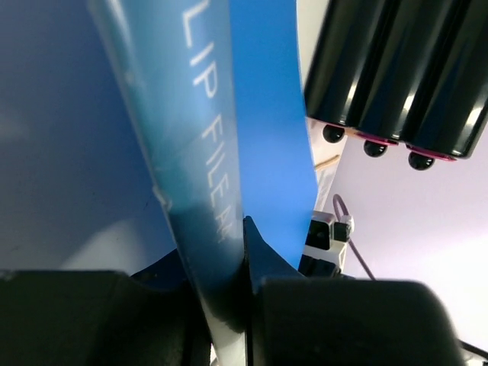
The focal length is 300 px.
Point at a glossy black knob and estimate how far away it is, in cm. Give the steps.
Location: (332, 133)
Endpoints: (322, 131), (342, 137)
Apparent size = sqrt((342 - 322)^2 + (137 - 131)^2) = 21 px
Physical size: about 2.8 cm
Distance from the camera = focal length * physical size / apparent size = 300 * 2.8 / 21 = 40.0 cm
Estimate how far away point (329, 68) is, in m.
0.325
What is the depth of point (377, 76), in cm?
31.1
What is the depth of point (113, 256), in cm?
15.2
